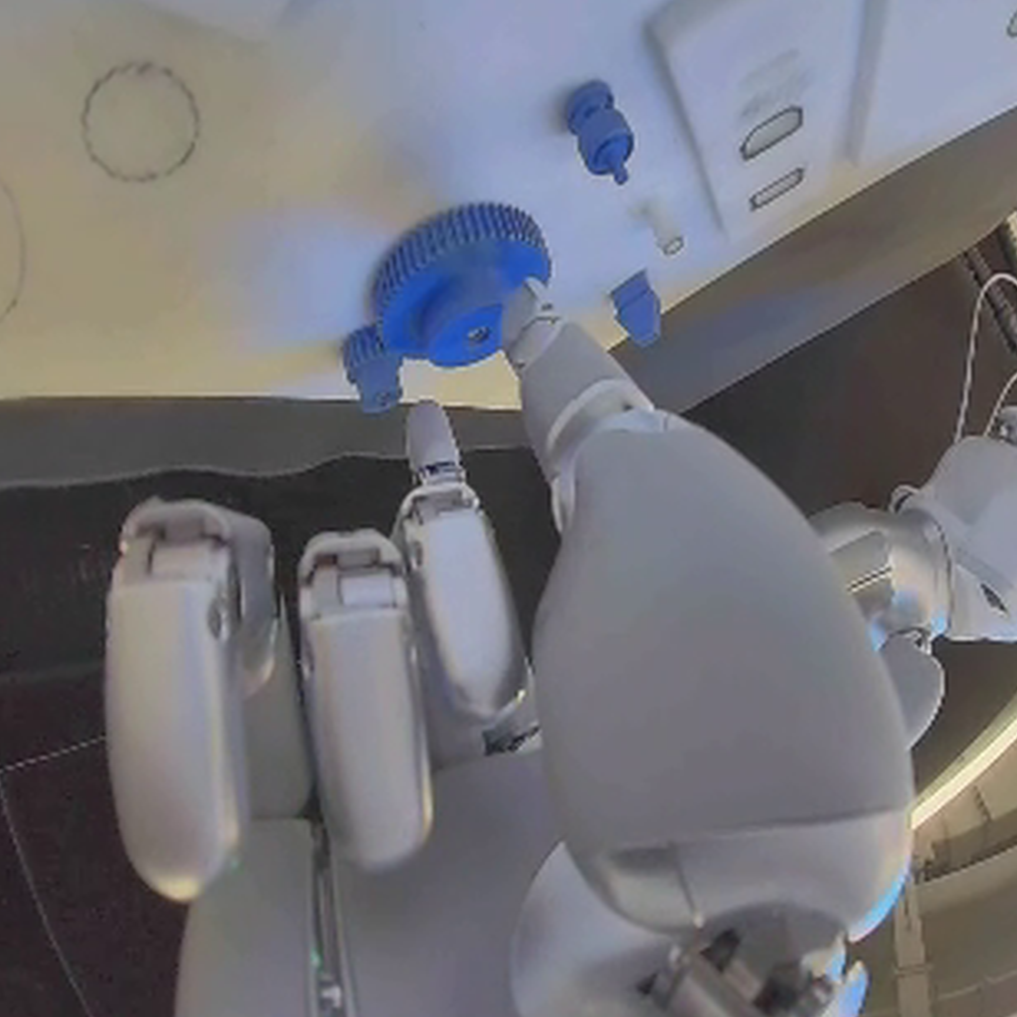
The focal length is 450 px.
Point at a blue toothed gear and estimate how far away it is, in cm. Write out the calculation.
Pixel: (440, 295)
Edge pixels: (403, 355), (511, 205)
Apparent size = √((511 − 403)² + (355 − 205)²) = 185 px
True size ≈ 5.4 cm
Depth = focal length × true size / apparent size = 450 × 5.4 / 185 = 13.1 cm
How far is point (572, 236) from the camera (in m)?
0.156
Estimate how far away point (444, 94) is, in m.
0.083
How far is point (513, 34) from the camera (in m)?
0.076
